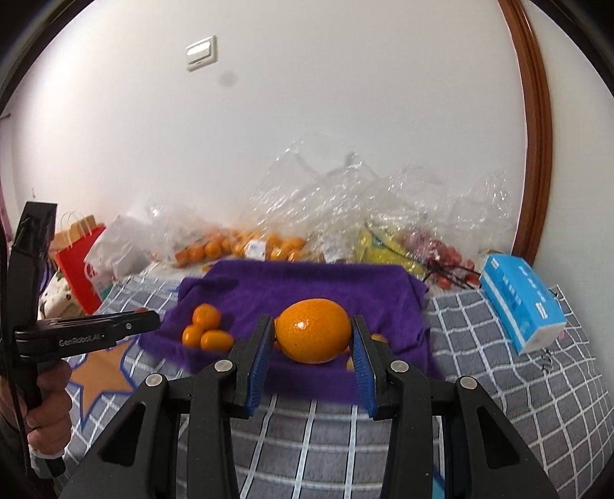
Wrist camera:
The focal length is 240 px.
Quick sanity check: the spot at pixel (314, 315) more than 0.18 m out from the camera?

no

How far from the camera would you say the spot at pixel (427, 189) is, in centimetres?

That's 31.0 cm.

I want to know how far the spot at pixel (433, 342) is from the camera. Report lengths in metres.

Its depth is about 0.258 m.

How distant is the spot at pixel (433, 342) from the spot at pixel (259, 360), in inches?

Around 10.1 in.

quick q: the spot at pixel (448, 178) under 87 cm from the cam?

yes

